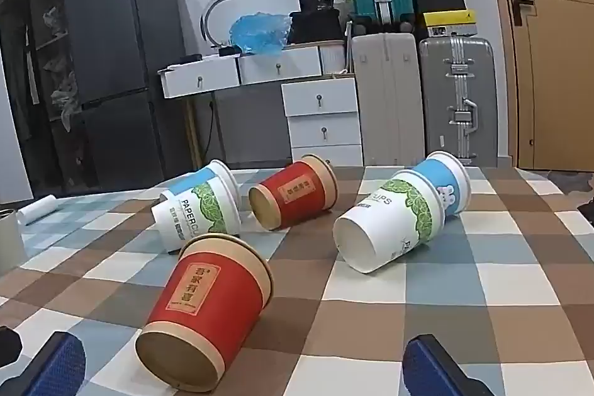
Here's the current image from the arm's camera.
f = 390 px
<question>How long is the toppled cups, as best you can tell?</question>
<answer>About 4.1 inches.</answer>
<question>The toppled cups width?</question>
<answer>About 2.3 inches.</answer>
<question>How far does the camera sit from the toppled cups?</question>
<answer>About 8.5 inches.</answer>
